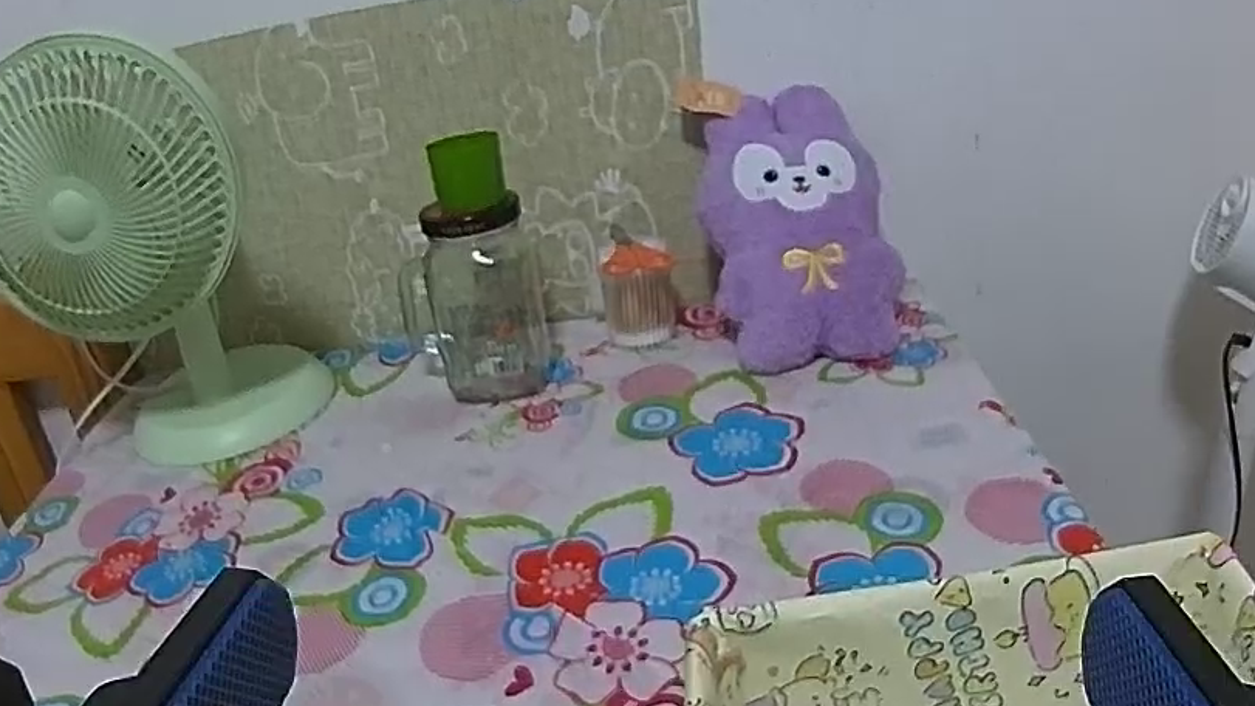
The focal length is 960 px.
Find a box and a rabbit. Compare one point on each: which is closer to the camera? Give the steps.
Box: pixel (989, 691), depth ≈ 31.6 cm
Rabbit: pixel (807, 233), depth ≈ 67.2 cm
Comparison: 31.6 < 67.2
Closer to the camera: box
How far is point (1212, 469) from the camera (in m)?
0.939
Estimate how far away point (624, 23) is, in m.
0.730
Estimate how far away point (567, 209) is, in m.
0.783
